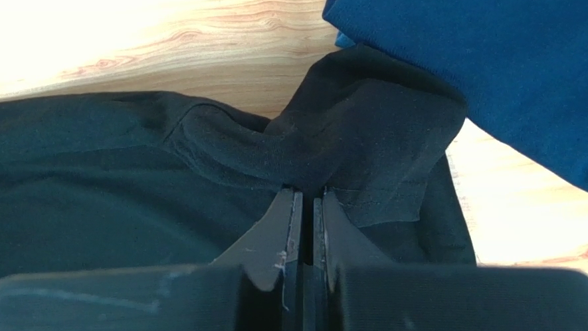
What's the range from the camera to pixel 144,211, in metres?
0.322 m
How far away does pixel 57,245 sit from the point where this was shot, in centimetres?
33.7 cm
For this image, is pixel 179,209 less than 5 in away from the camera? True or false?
false
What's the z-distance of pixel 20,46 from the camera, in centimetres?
30.1 cm
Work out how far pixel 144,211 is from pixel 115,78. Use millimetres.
98 mm
